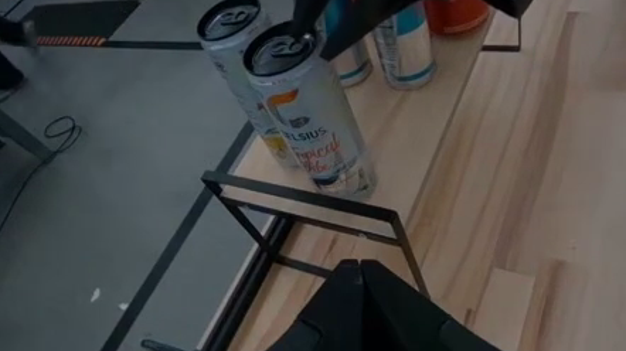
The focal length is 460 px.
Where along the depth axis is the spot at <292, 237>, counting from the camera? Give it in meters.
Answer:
0.59
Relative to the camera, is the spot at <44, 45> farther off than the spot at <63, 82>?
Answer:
yes
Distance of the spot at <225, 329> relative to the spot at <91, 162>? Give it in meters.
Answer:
2.11
